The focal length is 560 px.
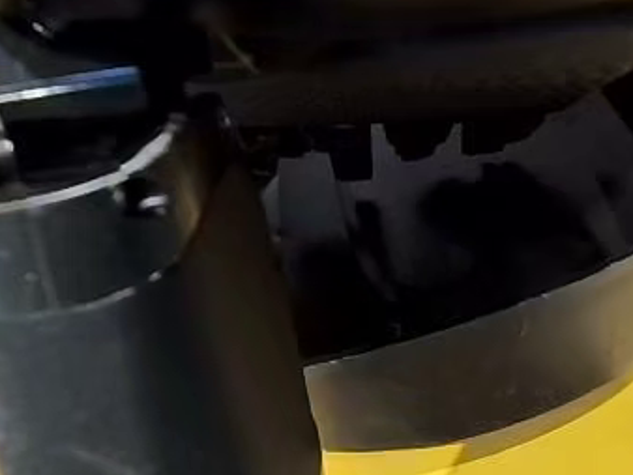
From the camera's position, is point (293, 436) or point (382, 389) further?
point (382, 389)

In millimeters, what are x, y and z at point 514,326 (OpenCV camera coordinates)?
(31, 14, 85)

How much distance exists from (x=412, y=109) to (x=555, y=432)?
8.3 centimetres

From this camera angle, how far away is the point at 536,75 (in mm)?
62

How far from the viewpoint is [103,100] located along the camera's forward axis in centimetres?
5.2

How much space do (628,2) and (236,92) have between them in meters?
0.041

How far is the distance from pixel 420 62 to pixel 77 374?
0.144 ft

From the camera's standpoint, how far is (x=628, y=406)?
11.3cm

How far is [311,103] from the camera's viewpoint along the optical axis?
0.068 meters

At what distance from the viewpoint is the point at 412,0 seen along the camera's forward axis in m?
0.051

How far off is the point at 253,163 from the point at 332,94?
30 millimetres

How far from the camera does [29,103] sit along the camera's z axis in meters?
0.052

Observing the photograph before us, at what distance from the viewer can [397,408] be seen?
3.49 inches

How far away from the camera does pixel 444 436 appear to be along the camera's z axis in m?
0.091

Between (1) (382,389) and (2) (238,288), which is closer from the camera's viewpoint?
(2) (238,288)

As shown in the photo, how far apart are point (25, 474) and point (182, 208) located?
0.092ft

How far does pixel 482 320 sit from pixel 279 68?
4.9 cm

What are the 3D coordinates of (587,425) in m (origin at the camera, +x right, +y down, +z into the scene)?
(0.057, 0.040, 0.114)

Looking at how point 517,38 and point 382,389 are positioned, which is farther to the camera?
point 382,389

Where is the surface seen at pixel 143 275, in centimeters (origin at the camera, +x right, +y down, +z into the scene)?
(-1.4, 0.3, 4.7)

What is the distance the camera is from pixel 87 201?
0.045m
